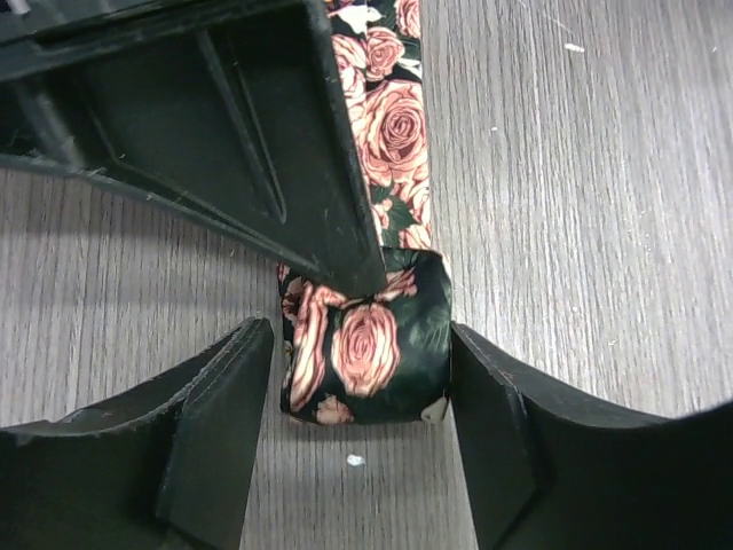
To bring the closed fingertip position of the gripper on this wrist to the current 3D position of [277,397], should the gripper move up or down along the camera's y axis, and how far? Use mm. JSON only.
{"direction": "down", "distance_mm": 22}

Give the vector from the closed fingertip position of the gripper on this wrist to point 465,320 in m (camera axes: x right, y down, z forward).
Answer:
(0.038, -0.003, 0.012)

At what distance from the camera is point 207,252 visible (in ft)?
0.51

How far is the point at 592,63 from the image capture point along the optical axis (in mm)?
185

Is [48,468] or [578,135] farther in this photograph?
[578,135]

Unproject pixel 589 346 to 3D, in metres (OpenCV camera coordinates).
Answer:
(0.081, 0.025, 0.164)

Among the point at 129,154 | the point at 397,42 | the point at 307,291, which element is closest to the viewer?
the point at 129,154

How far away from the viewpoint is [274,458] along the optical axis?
147 millimetres

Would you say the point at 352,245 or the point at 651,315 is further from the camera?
the point at 651,315

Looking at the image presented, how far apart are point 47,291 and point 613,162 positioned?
0.700 ft

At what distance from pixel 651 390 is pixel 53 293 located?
21.3 centimetres

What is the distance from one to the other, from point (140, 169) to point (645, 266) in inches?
6.90

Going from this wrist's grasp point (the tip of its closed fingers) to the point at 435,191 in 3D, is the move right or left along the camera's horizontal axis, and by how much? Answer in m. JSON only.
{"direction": "right", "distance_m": 0.029}

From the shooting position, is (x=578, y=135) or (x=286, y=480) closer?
(x=286, y=480)

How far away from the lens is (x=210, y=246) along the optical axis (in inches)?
6.18

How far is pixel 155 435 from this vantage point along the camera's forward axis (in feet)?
0.22

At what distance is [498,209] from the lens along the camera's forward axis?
0.557 ft

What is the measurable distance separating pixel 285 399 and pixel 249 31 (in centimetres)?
9.3

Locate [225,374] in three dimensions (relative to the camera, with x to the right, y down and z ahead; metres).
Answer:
(-0.032, 0.022, 0.102)

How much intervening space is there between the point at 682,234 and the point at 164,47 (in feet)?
0.62

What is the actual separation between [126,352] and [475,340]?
11.3 cm

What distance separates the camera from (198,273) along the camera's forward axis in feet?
0.51

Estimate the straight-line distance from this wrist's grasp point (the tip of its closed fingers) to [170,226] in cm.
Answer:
7.5

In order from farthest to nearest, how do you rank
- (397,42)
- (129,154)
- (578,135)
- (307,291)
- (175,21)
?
(578,135) > (397,42) > (307,291) > (129,154) > (175,21)

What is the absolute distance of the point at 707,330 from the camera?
17.0cm

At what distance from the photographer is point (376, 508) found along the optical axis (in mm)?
147

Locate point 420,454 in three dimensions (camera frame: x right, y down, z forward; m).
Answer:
(0.018, 0.060, 0.151)
